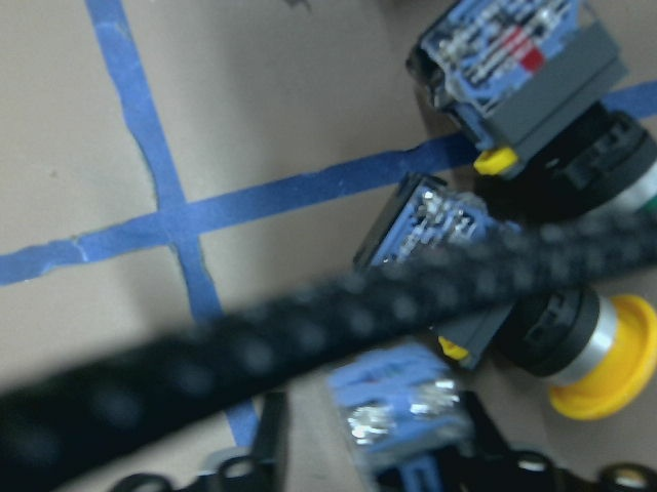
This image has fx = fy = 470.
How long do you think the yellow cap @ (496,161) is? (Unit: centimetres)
about 1.1 cm
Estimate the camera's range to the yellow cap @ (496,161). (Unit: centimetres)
about 12.2 cm
